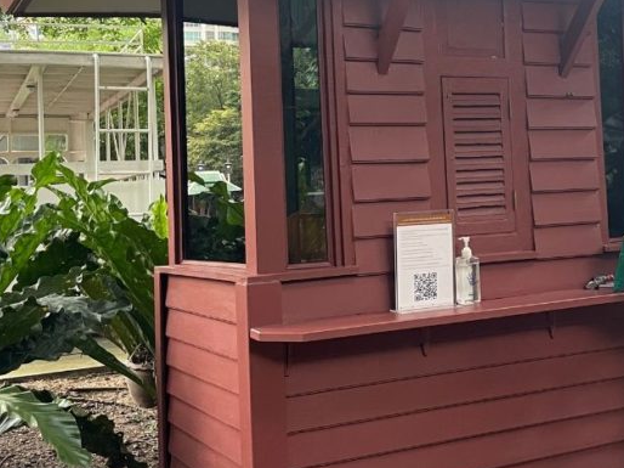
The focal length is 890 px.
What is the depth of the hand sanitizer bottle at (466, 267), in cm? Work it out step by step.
Opposite edges: (466, 237), (468, 305)
Actual size ≈ 25.7 cm
Size in the image = sqrt((468 - 466)^2 + (305 - 237)^2) = 68 px
Distance = focal length * actual size / size in the image = 890 * 25.7 / 68 = 336.4 cm
